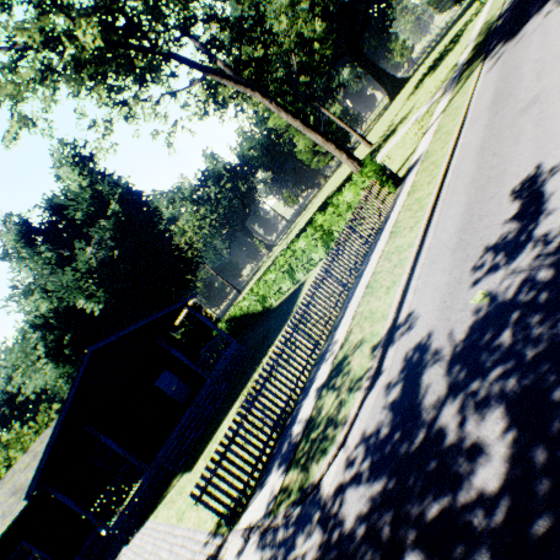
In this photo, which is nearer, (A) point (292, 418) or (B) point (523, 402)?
(B) point (523, 402)

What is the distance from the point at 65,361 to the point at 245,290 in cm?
4241

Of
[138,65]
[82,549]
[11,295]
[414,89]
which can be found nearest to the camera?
[82,549]

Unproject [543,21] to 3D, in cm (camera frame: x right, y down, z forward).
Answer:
(1040, -1022, 1451)

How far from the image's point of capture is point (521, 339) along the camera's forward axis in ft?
16.6

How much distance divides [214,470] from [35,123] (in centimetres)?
2172

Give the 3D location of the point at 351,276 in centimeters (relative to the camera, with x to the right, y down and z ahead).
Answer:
(266, -16, 1438)

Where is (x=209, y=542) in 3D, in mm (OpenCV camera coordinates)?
(-1653, 6162, 9836)

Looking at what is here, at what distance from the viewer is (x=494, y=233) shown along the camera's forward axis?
7367mm

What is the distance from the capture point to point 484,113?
13.3 m

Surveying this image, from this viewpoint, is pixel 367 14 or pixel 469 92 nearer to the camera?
pixel 469 92

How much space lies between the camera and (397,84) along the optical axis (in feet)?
229

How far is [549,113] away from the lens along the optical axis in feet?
28.3

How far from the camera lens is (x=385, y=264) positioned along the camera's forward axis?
11579 mm

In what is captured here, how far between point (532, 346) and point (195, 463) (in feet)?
48.4

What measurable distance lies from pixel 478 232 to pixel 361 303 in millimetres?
3966

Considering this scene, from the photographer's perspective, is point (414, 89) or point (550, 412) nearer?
point (550, 412)

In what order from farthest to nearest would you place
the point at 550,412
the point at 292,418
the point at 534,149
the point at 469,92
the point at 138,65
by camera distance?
the point at 138,65 > the point at 469,92 > the point at 292,418 > the point at 534,149 > the point at 550,412

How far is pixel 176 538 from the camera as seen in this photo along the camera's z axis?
12249 millimetres

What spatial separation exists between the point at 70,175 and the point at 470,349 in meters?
36.8

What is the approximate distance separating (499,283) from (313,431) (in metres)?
4.75

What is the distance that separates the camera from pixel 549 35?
12599 mm

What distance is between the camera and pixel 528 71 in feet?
39.3
